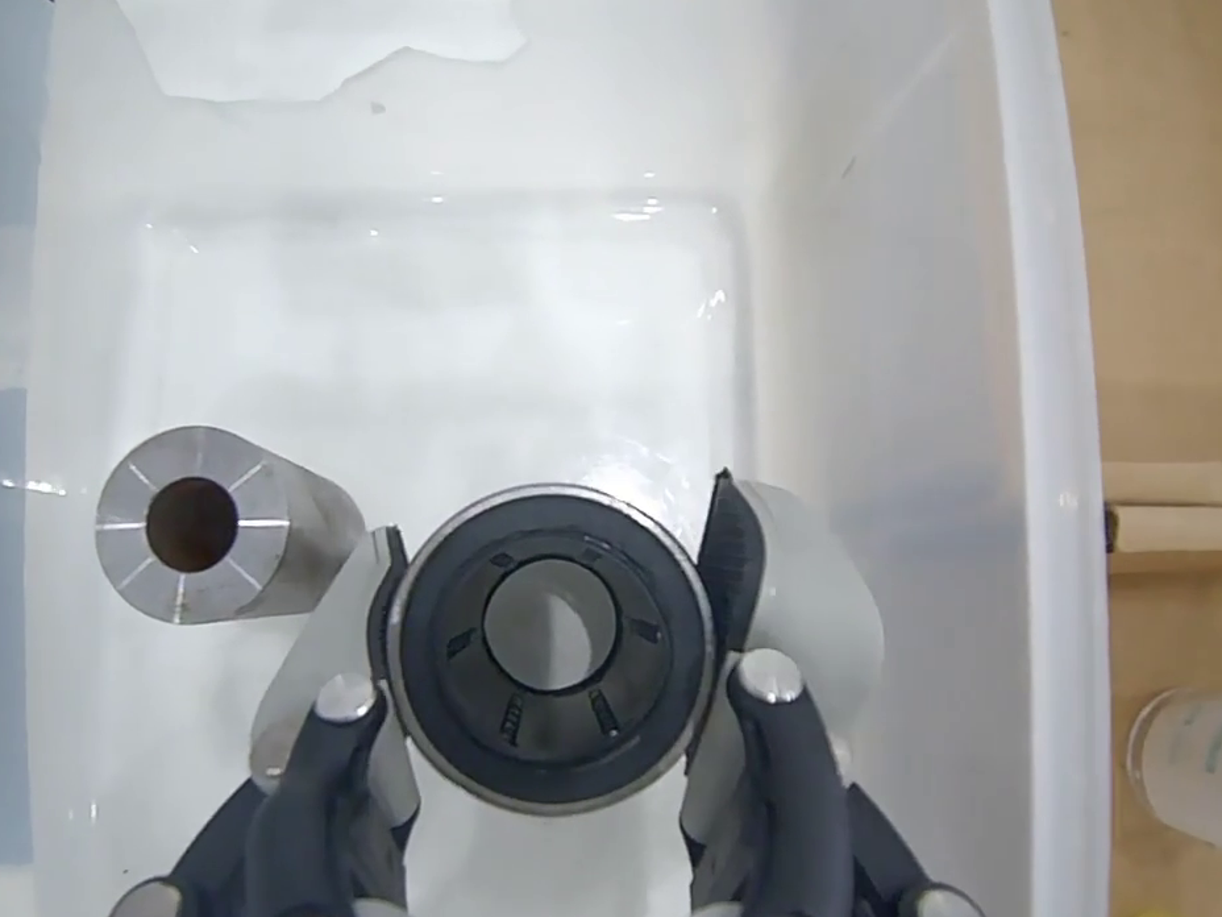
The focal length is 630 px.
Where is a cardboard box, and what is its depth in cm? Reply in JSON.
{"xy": [1205, 198], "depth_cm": 17.3}
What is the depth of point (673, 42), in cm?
18.0
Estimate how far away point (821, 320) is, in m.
0.133
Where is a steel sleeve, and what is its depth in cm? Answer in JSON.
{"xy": [195, 539], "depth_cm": 12.4}
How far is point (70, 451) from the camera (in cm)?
16.9
